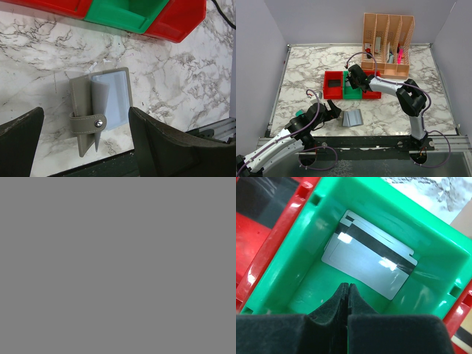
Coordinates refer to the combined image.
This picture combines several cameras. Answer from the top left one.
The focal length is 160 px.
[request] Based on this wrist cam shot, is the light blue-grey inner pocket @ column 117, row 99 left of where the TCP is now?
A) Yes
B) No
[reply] B
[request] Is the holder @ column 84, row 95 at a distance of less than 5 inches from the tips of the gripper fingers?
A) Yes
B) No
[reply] A
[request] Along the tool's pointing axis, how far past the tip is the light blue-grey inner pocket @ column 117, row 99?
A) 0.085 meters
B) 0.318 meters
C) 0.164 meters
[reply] A
